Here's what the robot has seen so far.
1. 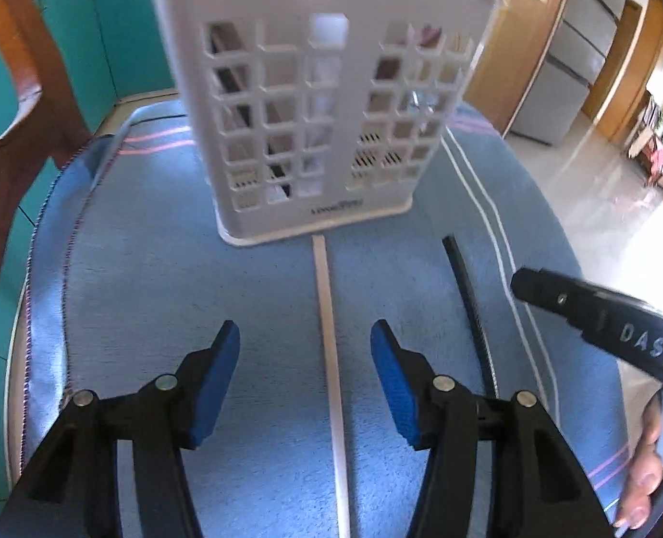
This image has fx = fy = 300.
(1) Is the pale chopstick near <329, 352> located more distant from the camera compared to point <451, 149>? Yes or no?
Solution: No
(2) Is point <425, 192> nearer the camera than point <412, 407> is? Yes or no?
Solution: No
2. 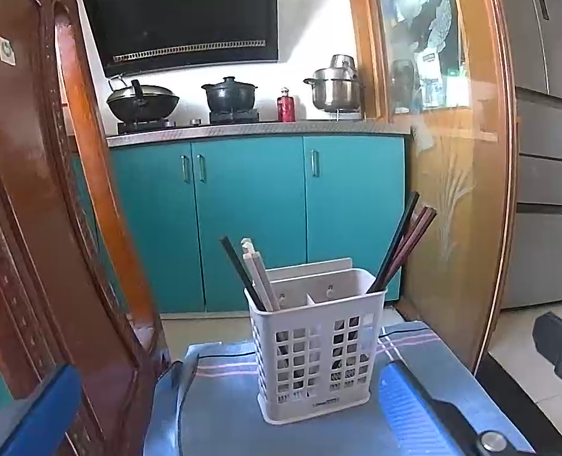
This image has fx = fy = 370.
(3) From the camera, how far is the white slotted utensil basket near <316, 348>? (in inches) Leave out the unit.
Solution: 14.8
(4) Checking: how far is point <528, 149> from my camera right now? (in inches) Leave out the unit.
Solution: 53.8
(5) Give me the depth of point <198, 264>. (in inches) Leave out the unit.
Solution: 58.4
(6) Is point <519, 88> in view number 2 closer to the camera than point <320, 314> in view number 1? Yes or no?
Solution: No
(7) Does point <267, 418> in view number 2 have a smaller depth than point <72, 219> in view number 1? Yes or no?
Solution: No
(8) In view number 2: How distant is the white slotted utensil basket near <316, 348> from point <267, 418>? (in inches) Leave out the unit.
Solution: 4.4
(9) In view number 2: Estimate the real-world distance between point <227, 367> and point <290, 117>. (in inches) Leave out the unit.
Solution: 61.2
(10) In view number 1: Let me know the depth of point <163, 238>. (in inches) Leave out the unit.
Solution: 6.6
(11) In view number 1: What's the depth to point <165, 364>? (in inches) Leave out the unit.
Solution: 5.3
